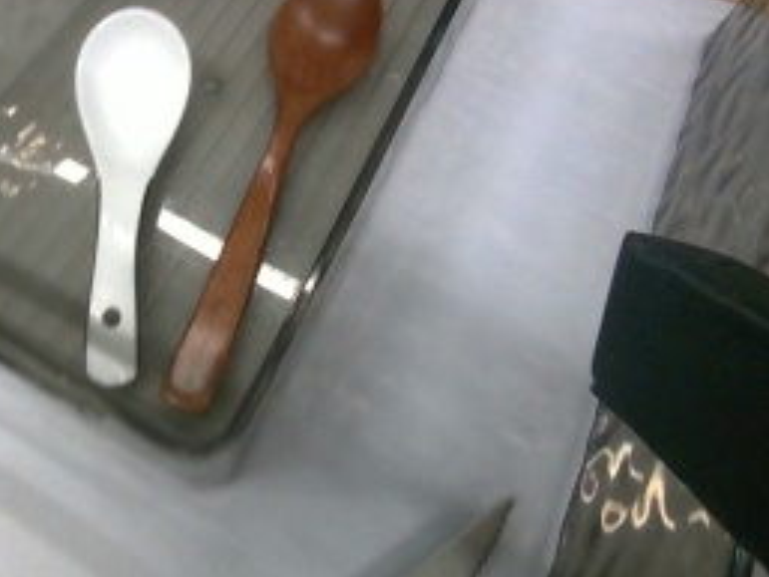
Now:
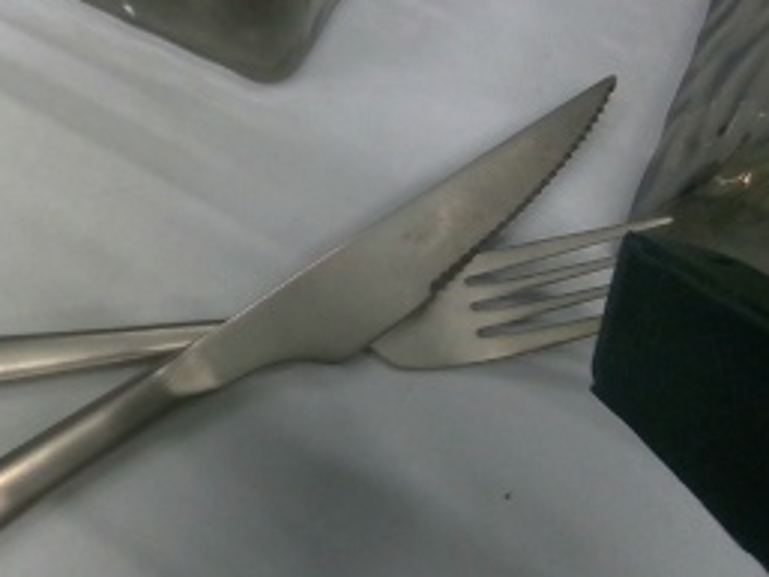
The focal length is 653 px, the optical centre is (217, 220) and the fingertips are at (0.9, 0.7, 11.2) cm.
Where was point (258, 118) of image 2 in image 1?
[201, 521]
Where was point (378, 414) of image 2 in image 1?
out of view
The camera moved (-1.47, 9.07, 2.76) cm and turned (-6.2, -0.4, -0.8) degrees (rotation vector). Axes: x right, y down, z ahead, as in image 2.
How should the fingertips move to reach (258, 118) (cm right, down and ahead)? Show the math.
In image 1: (201, 521)
Lens distortion: small
Corrected for the turn = (201, 521) rotated by (6.2, 0.4, 0.8) degrees = (203, 439)
Shift in y = 439 - 118 = 321 px
Pixels from centre = 439 - 220 = 219 px
Depth = (focal length × move down - pixels from centre × move ahead) / shift = (653 × 9.07 - 219 × 2.76) / 321 = (5922.71 - 604.44) / 321 = 5318.27 / 321 = 16.6 cm
Right of the camera = (x - centre x) × depth / focal length = (258 - 217) × 16.6 / 653 = 1.0 cm
Down from the camera = (y - centre y) × depth / focal length = (118 - 220) × 16.6 / 653 = -2.6 cm
Offset = (right, down, depth) - fingertips = (1.0, -2.6, 16.6) - (0.9, 0.7, 11.2) = (0.1, -3.3, 5.4) cm
Would the fingertips close on that exact spot? no
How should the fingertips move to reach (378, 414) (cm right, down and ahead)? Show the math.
In image 1: out of view, so can't triangulate
Depth ≈ 13.7 cm
Right of the camera = (x - centre x) × depth / focal length = (378 - 217) × 13.7 / 653 = 3.4 cm
Down from the camera = (y - centre y) × depth / focal length = (414 - 220) × 13.7 / 653 = 4.1 cm
Offset = (right, down, depth) - fingertips = (3.4, 4.1, 13.7) - (0.9, 0.7, 11.2) = (2.5, 3.4, 2.5) cm
Would the fingertips close on that exact spot? no
